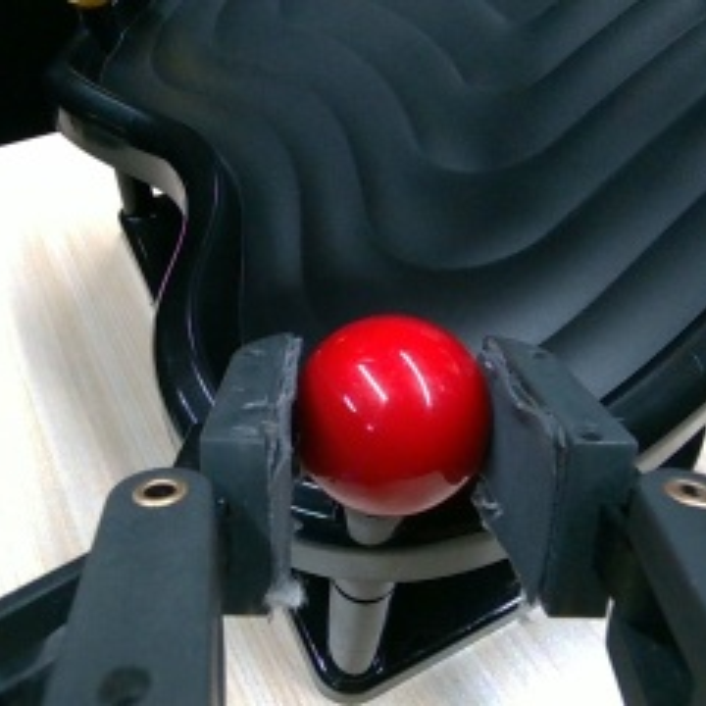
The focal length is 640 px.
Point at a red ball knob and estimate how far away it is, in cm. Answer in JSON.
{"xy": [389, 413], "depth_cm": 7.8}
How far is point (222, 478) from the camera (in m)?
0.070
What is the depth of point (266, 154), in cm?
18.8
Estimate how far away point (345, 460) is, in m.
0.080
